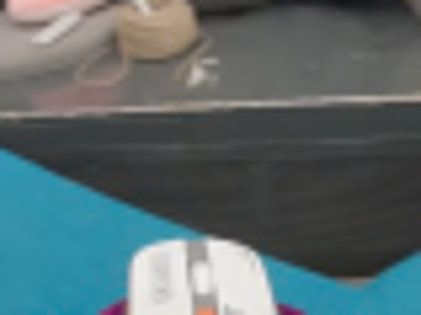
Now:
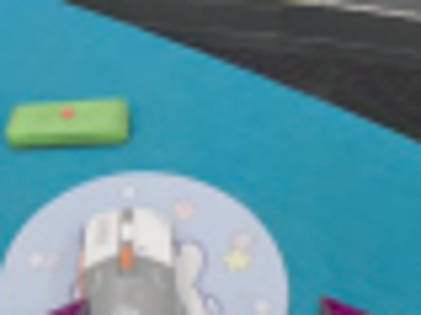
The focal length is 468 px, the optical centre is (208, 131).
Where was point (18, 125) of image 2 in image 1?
out of view
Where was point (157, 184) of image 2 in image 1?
out of view
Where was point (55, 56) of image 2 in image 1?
out of view
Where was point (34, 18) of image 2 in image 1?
out of view
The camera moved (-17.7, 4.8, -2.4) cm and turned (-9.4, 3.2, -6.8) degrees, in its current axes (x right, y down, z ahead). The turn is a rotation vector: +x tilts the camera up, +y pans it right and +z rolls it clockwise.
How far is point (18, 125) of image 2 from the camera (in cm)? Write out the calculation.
Match in image 1: out of view, so can't triangulate
Depth ~ 39.7 cm
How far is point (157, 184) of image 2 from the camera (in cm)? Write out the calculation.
Match in image 1: out of view, so can't triangulate
Depth ~ 37.2 cm
